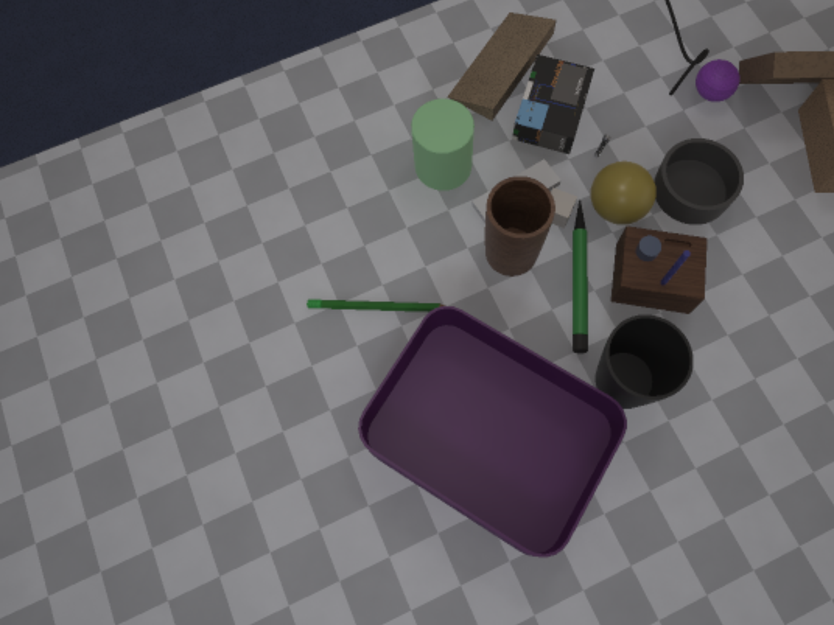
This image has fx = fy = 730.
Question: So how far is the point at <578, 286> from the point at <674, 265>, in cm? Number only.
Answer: 9.5

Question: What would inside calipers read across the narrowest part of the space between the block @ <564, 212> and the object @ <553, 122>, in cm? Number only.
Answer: 5.1

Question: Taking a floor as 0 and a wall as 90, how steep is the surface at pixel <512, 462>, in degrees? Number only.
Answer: 0

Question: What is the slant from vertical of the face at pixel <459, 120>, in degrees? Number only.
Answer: 90

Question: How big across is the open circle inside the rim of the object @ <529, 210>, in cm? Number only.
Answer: 4.7

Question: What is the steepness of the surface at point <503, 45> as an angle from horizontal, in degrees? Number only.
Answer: 22

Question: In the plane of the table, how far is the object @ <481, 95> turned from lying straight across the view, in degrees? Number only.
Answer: 57

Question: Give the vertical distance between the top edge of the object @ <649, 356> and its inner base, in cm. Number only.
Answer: 7.9

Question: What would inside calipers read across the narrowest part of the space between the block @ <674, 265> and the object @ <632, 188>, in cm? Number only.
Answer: 1.0

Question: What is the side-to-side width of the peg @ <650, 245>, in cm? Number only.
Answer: 1.8

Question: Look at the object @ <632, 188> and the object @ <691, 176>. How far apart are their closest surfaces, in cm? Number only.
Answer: 0.9

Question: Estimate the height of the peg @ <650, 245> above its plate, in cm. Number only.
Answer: 1.2

